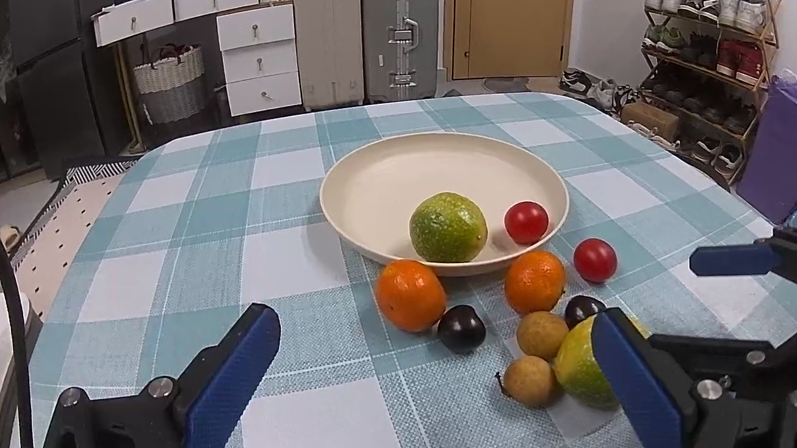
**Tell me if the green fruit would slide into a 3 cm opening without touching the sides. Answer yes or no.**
No

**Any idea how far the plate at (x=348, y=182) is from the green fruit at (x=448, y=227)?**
Roughly 13.6 cm

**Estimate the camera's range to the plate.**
Roughly 32.4 cm

